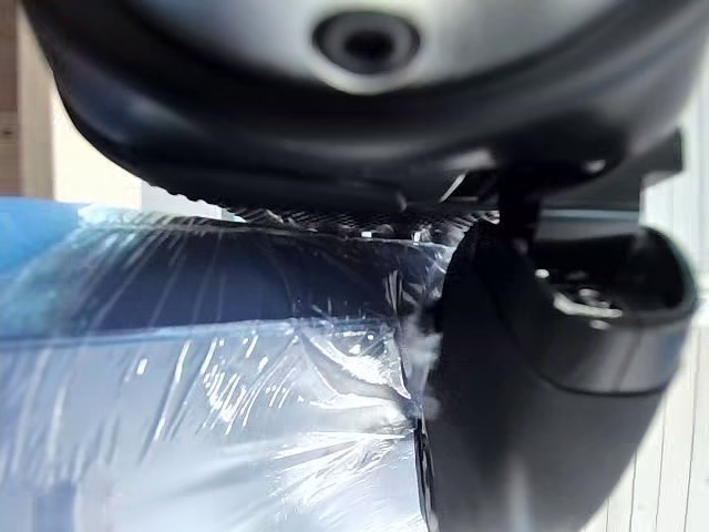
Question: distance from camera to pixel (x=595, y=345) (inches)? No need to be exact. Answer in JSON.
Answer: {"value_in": 2}

